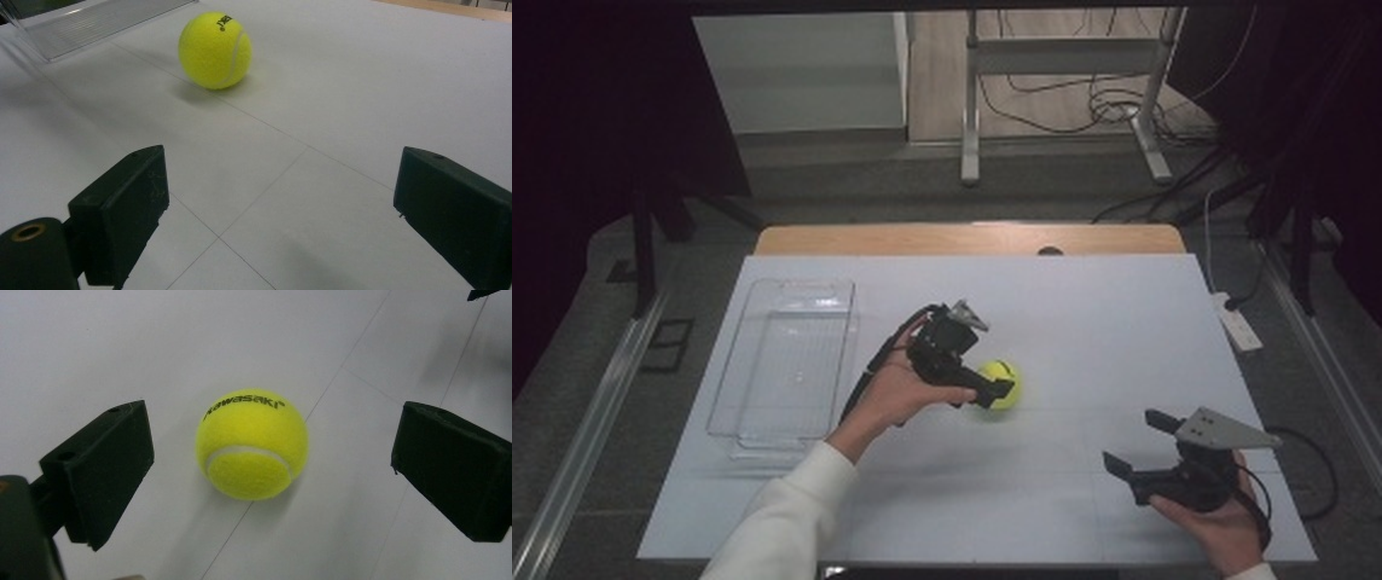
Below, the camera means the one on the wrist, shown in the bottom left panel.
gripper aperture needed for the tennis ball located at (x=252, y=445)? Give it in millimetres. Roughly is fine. Looks like 61 millimeters.
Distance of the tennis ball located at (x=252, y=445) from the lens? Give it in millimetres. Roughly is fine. About 128 millimeters.
